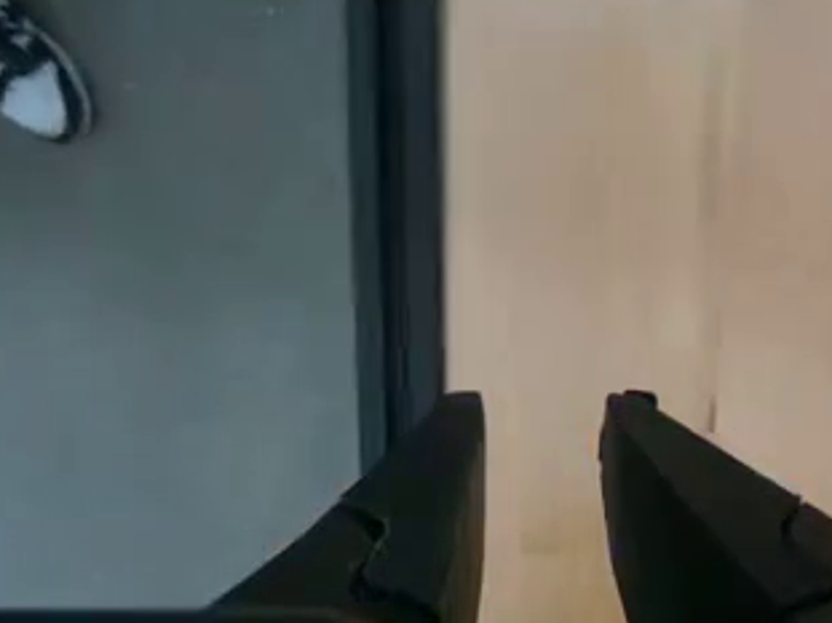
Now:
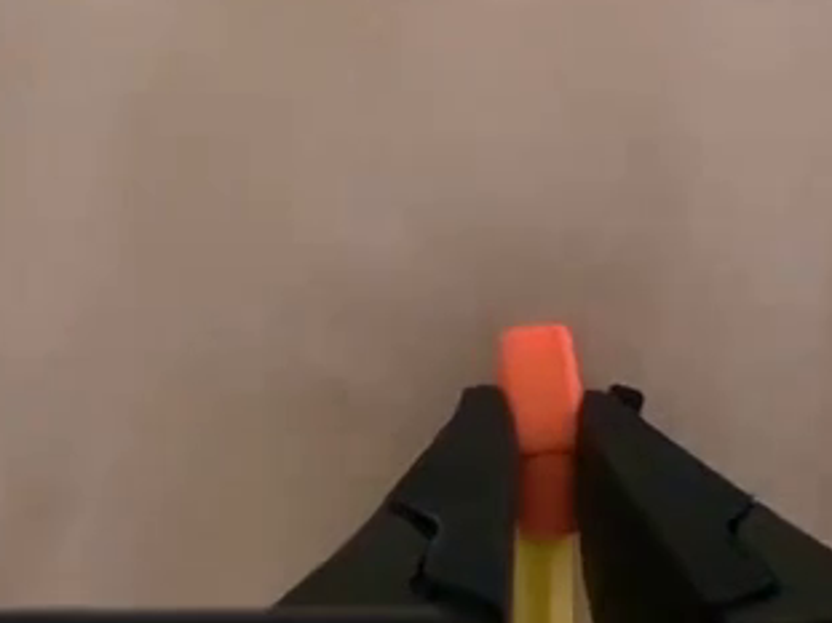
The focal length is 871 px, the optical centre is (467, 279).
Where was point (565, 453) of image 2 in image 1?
on the gripper
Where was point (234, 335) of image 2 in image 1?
out of view
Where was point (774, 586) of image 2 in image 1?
on the gripper
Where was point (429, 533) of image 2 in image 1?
on the gripper
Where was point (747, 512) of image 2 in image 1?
on the gripper
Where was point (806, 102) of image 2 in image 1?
out of view
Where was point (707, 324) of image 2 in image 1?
out of view
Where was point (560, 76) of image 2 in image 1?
out of view
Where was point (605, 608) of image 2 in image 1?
on the gripper
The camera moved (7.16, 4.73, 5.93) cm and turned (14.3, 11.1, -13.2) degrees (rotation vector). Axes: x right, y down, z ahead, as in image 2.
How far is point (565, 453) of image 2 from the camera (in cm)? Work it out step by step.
In image 1: it moves with the camera, so can't triangulate
Depth by eye: about 9.8 cm
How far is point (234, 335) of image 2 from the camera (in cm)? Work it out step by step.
In image 1: out of view, so can't triangulate
Depth by eye: about 10.8 cm
